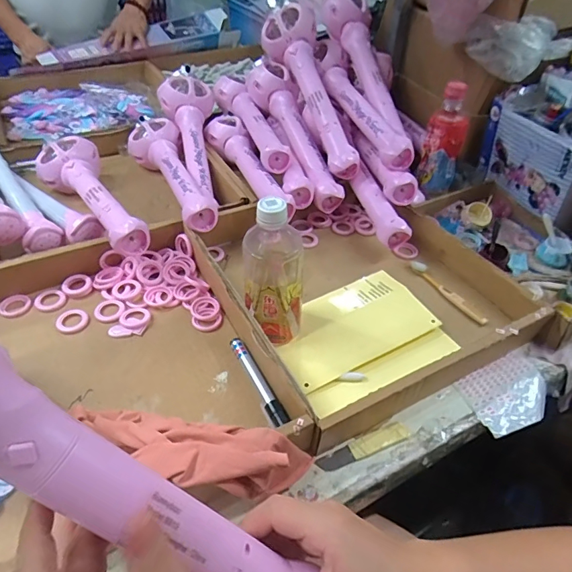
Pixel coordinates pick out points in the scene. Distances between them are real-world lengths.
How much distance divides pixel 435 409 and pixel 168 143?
1.976 ft

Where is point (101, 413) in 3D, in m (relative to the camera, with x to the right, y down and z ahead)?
(-0.187, 0.130, 0.434)

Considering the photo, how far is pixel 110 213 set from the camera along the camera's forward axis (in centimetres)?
57.0

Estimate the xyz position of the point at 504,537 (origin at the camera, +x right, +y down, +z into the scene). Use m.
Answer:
(0.174, 0.200, 0.340)

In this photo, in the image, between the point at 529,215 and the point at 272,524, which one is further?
the point at 529,215

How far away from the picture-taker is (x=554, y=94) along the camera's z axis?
664mm

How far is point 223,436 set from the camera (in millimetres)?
379

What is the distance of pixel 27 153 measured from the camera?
75.6cm

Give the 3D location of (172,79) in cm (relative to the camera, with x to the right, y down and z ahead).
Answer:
(-21.4, -39.0, 80.6)

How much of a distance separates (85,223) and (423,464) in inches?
21.10

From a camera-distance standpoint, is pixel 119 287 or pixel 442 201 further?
pixel 442 201

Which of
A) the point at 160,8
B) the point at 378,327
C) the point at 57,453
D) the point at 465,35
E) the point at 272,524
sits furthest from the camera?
the point at 160,8

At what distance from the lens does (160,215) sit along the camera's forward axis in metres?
0.734

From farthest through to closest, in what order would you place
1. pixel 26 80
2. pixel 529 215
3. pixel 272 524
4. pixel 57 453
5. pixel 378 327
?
1. pixel 26 80
2. pixel 529 215
3. pixel 378 327
4. pixel 272 524
5. pixel 57 453

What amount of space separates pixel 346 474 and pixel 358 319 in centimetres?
19.6

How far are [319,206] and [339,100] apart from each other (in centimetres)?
21.2

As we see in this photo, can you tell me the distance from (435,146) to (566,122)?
182 mm

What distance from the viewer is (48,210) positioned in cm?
65.0

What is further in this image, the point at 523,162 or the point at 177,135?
the point at 177,135

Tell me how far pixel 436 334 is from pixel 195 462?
13.24 inches

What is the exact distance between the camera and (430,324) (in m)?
0.548

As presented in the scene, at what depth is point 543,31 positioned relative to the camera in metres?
0.631

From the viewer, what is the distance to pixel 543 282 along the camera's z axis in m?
0.619
